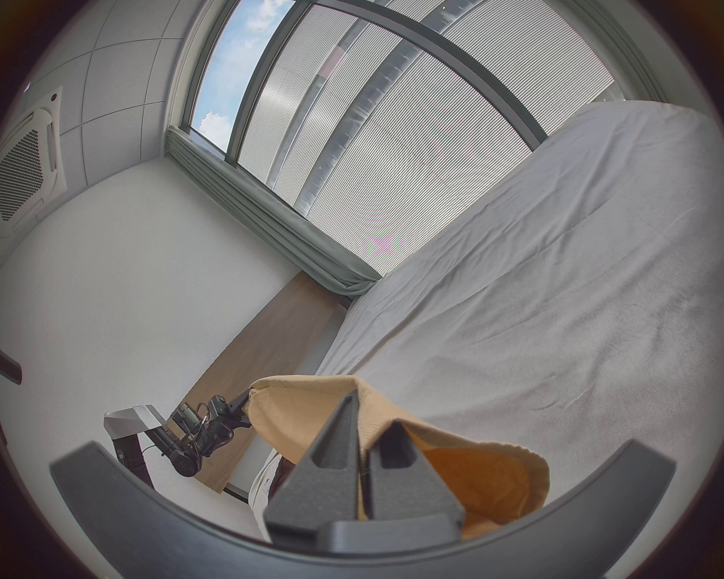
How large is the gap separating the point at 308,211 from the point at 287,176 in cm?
30.8

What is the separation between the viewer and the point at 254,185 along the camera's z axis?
124.3 cm

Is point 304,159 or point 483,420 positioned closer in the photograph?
point 483,420

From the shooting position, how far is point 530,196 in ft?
1.505

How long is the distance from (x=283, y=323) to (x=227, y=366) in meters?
0.423

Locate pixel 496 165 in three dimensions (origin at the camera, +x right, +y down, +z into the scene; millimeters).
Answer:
(745, -685, 833)

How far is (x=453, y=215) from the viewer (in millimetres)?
1081

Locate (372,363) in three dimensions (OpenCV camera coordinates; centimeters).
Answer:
(3.5, 24.5, 62.9)

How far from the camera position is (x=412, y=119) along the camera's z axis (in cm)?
84.8

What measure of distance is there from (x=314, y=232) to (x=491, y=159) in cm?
120.2

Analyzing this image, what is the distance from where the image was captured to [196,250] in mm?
1100

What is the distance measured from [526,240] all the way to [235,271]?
4.995ft

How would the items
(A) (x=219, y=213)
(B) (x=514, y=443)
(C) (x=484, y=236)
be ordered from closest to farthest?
(B) (x=514, y=443)
(C) (x=484, y=236)
(A) (x=219, y=213)

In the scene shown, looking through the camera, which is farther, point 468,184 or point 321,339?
point 321,339

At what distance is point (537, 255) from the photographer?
12.89 inches

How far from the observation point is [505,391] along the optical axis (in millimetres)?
228

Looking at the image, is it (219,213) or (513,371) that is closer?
(513,371)

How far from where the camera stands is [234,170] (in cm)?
121.1

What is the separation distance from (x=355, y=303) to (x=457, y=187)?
1.037 metres

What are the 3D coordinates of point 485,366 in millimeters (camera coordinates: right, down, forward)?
(212, 132, 289)

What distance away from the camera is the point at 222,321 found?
3.254 feet

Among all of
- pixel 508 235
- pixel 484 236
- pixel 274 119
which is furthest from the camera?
pixel 274 119

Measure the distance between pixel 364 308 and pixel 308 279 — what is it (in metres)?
0.546
